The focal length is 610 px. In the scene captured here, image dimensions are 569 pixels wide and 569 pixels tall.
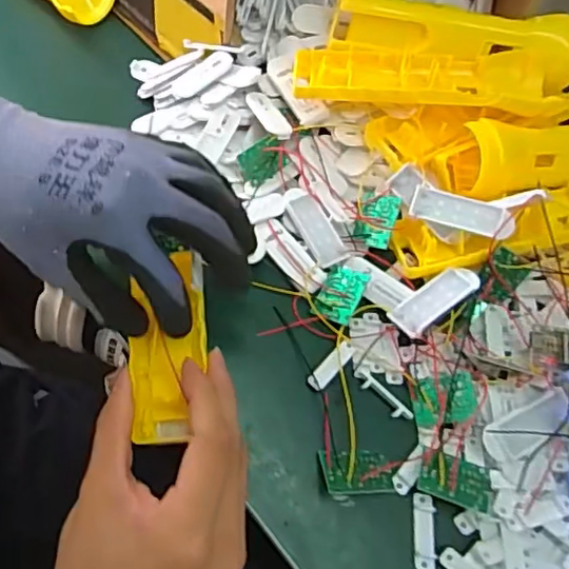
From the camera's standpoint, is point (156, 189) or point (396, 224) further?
point (396, 224)

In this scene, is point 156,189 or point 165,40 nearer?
point 156,189

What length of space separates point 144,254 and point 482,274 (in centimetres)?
21.5

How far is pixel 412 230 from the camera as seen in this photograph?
409 millimetres

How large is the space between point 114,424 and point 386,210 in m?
0.21

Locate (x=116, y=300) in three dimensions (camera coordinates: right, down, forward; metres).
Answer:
(-0.089, 0.008, 0.312)

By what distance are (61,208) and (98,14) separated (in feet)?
0.92

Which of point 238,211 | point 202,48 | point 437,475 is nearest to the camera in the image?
point 238,211

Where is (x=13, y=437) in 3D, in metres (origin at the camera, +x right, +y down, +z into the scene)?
(-0.199, 0.111, 0.431)

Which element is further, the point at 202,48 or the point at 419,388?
the point at 202,48

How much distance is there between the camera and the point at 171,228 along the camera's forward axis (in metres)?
0.29

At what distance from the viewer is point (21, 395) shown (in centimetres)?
45.6

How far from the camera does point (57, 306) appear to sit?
0.45 m

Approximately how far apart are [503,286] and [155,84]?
27.3cm

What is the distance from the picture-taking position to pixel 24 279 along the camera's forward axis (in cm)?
78.7

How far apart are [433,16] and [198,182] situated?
8.54 inches

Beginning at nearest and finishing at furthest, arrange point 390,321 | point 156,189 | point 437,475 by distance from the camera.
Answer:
point 156,189 < point 437,475 < point 390,321

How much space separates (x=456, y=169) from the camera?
414 millimetres

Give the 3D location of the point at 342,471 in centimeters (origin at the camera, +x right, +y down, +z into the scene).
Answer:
(2.8, 9.8, 35.1)

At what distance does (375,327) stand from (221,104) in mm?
183

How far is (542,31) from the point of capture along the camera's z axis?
1.372 ft

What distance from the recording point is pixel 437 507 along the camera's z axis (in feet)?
1.18

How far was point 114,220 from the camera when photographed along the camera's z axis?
0.881ft
